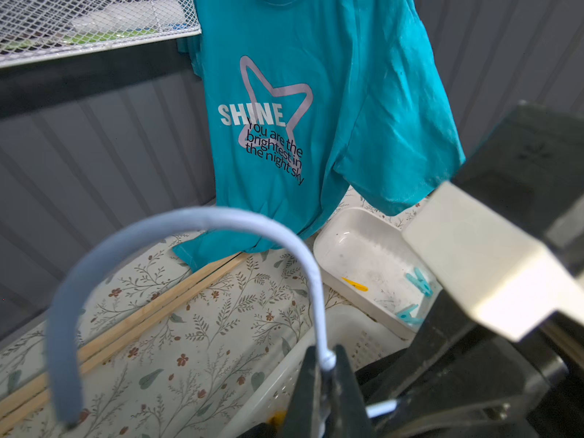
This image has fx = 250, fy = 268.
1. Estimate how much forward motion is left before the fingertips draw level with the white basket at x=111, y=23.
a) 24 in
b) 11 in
b) 11 in
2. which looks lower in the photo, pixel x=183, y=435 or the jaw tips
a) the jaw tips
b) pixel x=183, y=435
b) pixel x=183, y=435
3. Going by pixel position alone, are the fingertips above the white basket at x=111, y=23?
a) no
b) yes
a) no
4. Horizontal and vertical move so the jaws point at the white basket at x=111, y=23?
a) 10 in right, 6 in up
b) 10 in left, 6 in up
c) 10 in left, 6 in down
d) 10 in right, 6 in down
b) 10 in left, 6 in up
